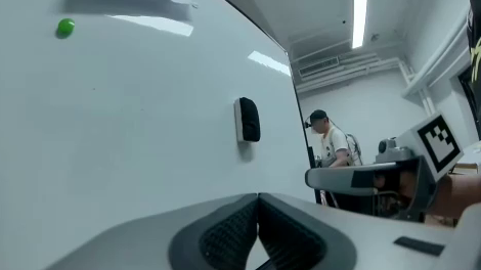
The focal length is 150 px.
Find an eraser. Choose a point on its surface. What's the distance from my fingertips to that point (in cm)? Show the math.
Where the fingertips would meet: at (266, 190), depth ≈ 11.0 cm
Eraser: at (250, 120), depth ≈ 37.8 cm
Ahead = object depth - fingertip depth = 37.8 - 11.0 = 26.8 cm
Right of the fingertips ≈ -2.2 cm
Down from the fingertips ≈ -5.3 cm
Distance = √(ahead² + right² + down²) = √(26.8² + (-2.2)² + (-5.3)²) = 27.4 cm
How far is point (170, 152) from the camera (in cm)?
23.2
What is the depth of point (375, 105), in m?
3.120
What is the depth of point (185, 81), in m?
0.296
